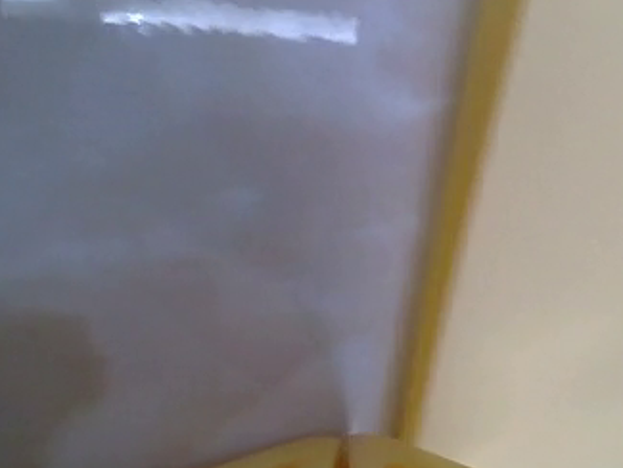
Compute the depth of pixel [455, 77] in camera coordinates. Report lengths in millimeters.
about 83 millimeters

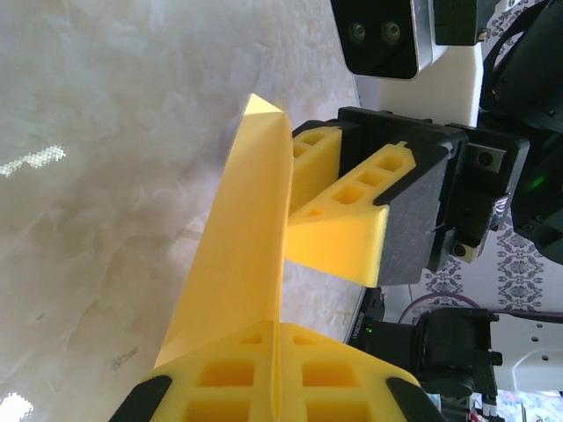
Compute the depth of pixel [444, 248] in camera coordinates. Report lengths in millimeters.
about 150 millimeters

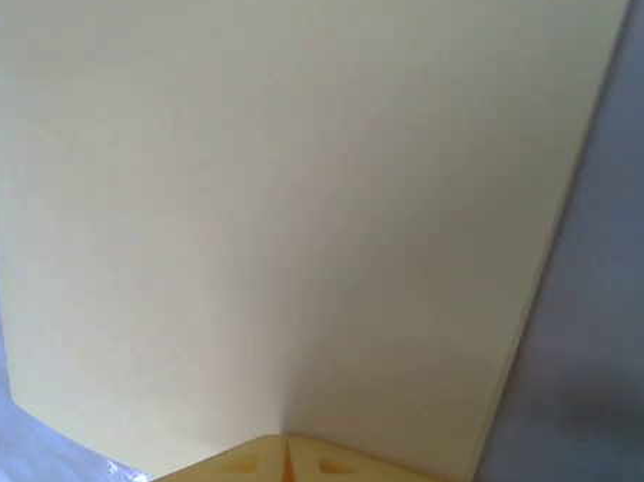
Compute the depth of pixel [322, 428] in camera coordinates. Report lengths in millimeters.
about 85 millimeters

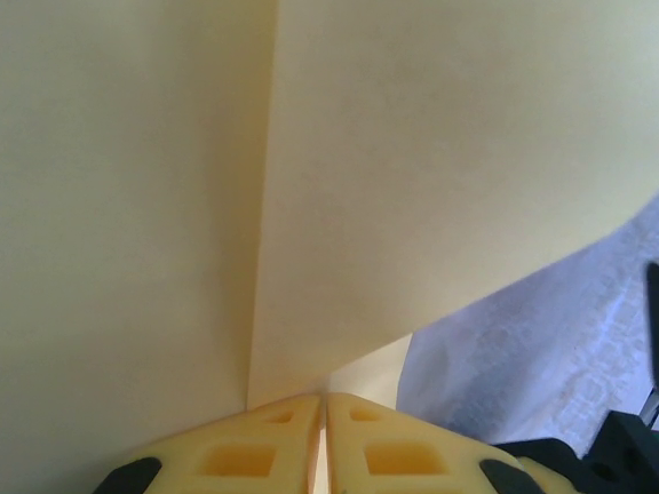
Compute the depth of pixel [315, 395] in camera coordinates. Report lengths in millimeters.
about 93 millimeters

